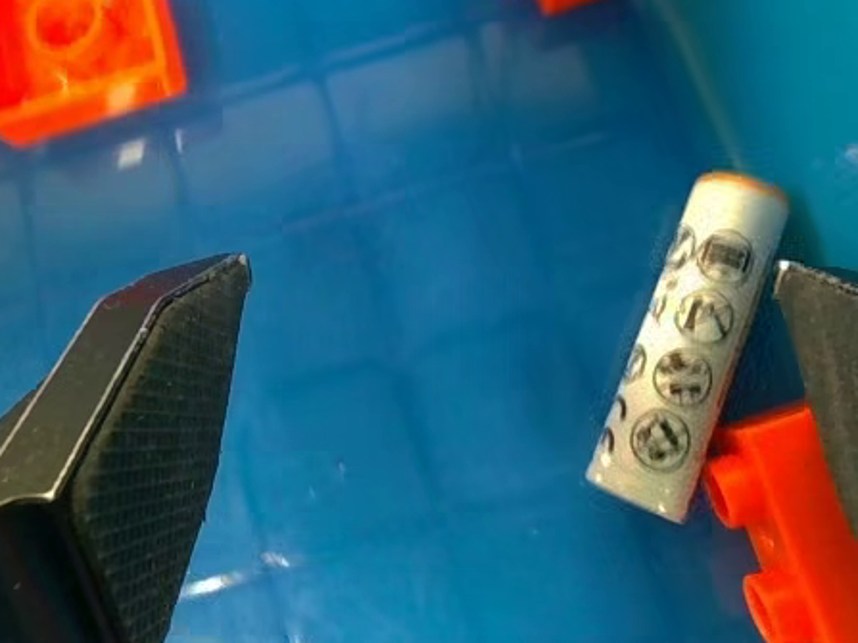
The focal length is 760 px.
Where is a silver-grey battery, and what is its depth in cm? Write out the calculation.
Position in the image: (688, 344)
Edges: (632, 504), (752, 178)
Size in pixels = √((752 - 632)² + (504 - 178)²) = 347 px
True size ≈ 5.3 cm
Depth = focal length · true size / size in pixels = 760 · 5.3 / 347 = 11.6 cm
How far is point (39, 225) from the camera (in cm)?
14.7
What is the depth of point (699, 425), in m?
0.113
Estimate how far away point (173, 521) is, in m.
0.074
